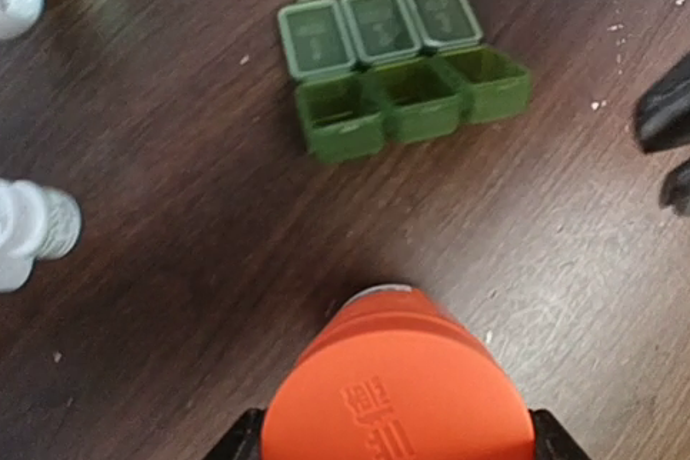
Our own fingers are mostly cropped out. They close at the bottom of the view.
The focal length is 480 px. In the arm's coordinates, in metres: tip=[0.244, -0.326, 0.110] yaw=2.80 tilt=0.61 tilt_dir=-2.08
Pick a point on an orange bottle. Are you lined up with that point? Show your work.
Orange bottle: pixel (396, 417)
Where the gripper would land if it went straight down: (396, 438)
Offset right in the picture ~ -0.002 m
Offset up in the picture ~ 0.010 m
Picture right, in the arm's axes = (cos(yaw), sin(yaw)) = (cos(2.80), sin(2.80)) = (-0.942, 0.335)
Picture up, in the arm's axes = (-sin(yaw), cos(yaw)) = (-0.335, -0.942)
Move = offset right * picture right + offset up * picture up = -0.002 * (-0.942, 0.335) + 0.010 * (-0.335, -0.942) = (-0.001, -0.010) m
Target = tip + move = (0.244, -0.326) + (-0.001, -0.010) = (0.243, -0.336) m
Distance to move = sqrt((-0.001)**2 + (-0.010)**2) = 0.010 m
Lined up (within 0.02 m)? 0.010 < 0.02, so yes
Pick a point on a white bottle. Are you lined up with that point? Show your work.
White bottle: pixel (15, 217)
Where the gripper would land if it went straight down: (396, 438)
Offset right in the picture ~ -0.131 m
Offset up in the picture ~ 0.048 m
Picture right, in the arm's axes = (cos(yaw), sin(yaw)) = (cos(2.80), sin(2.80)) = (-0.942, 0.335)
Picture up, in the arm's axes = (-sin(yaw), cos(yaw)) = (-0.335, -0.942)
Move = offset right * picture right + offset up * picture up = -0.131 * (-0.942, 0.335) + 0.048 * (-0.335, -0.942) = (0.107, -0.089) m
Target = tip + move = (0.244, -0.326) + (0.107, -0.089) = (0.351, -0.415) m
Distance to move = sqrt(0.107**2 + (-0.089)**2) = 0.139 m
Lined up (within 0.02 m)? 0.139 >= 0.02, so no
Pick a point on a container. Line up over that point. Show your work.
Container: pixel (415, 109)
Where the gripper would land if it went straight down: (396, 438)
Offset right in the picture ~ 0.013 m
Offset up in the picture ~ 0.093 m
Picture right, in the arm's axes = (cos(yaw), sin(yaw)) = (cos(2.80), sin(2.80)) = (-0.942, 0.335)
Picture up, in the arm's axes = (-sin(yaw), cos(yaw)) = (-0.335, -0.942)
Move = offset right * picture right + offset up * picture up = 0.013 * (-0.942, 0.335) + 0.093 * (-0.335, -0.942) = (-0.043, -0.083) m
Target = tip + move = (0.244, -0.326) + (-0.043, -0.083) = (0.201, -0.409) m
Distance to move = sqrt((-0.043)**2 + (-0.083)**2) = 0.093 m
Lined up already (within 0.02 m)? 0.093 >= 0.02, so no
